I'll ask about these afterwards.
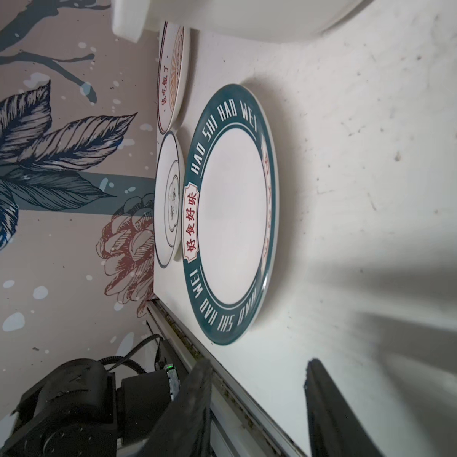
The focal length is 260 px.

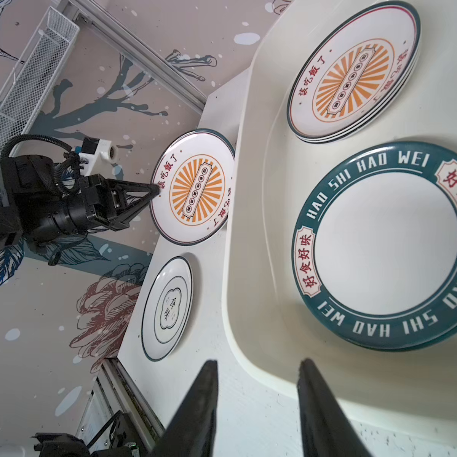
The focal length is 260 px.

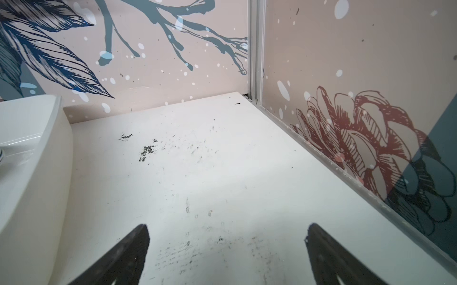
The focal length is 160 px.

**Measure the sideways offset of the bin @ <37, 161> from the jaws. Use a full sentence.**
The off-center distance of the bin @ <37, 161> from the gripper centerline is 191 mm left.

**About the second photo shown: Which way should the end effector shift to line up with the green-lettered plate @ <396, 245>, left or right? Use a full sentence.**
To reach the green-lettered plate @ <396, 245>, the hand has to go right.

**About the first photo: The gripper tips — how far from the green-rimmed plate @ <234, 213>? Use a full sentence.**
Measured at the fingertips, my distance to the green-rimmed plate @ <234, 213> is 129 mm.

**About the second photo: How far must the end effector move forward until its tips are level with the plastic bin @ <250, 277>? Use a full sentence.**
Ignoring sideways offset, the plastic bin @ <250, 277> is ahead of the fingertips along the tool axis by 165 mm.

